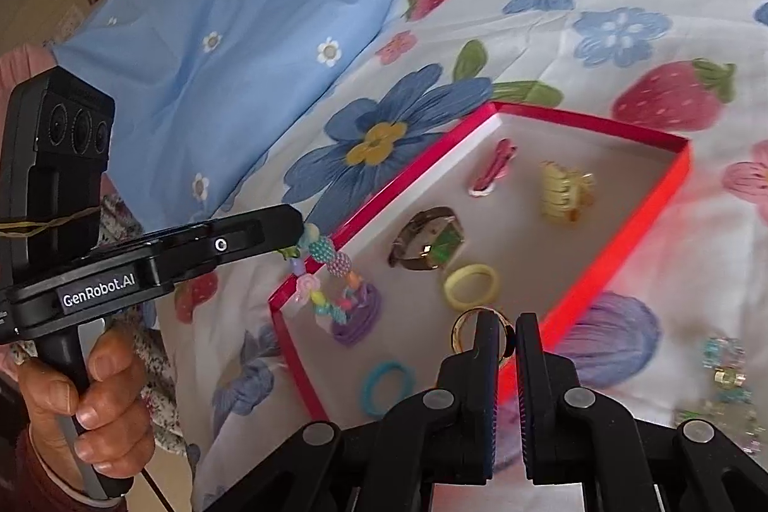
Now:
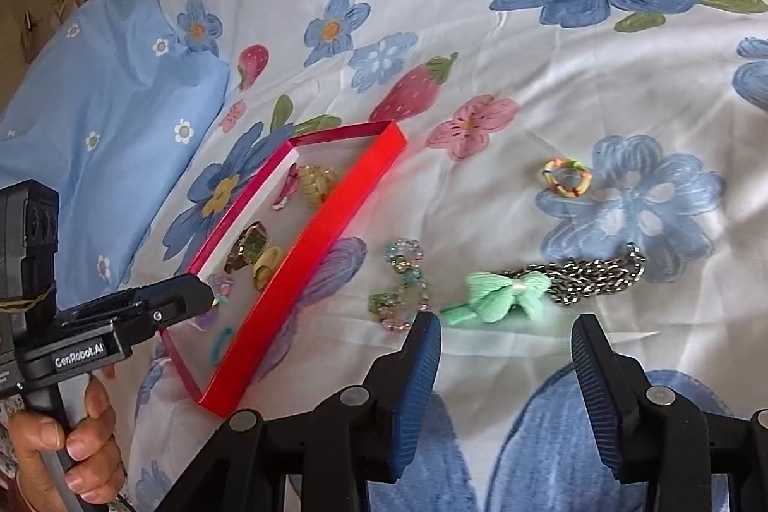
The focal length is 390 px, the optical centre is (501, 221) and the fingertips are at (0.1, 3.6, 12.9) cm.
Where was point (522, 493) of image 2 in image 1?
out of view
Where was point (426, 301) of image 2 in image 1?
[756, 436]
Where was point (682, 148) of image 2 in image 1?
out of view
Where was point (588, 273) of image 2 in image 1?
out of view
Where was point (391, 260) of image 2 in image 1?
[719, 368]
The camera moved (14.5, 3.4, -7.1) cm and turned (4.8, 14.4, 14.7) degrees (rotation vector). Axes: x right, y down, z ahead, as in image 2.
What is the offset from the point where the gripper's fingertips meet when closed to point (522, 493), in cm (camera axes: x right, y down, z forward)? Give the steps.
In image 1: out of view, so can't triangulate
Depth ≈ 12.4 cm
Right of the camera ≈ 0.8 cm
Down from the camera ≈ 10.5 cm
From the fingertips = (right, down, depth) - fingertips = (0.8, 10.5, 12.4) - (0.1, 3.6, 12.9) = (0.7, 6.9, -0.5) cm
Would closing now pinch that exact spot? no
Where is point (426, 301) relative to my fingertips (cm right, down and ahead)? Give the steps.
In image 1: (756, 436)
Lens distortion: too large to triangulate
Depth ≈ 21.6 cm
Right of the camera ≈ -4.3 cm
Down from the camera ≈ 4.6 cm
From the fingertips = (right, down, depth) - fingertips = (-4.3, 4.6, 21.6) - (0.1, 3.6, 12.9) = (-4.4, 1.0, 8.7) cm
Would closing now pinch that exact spot? no
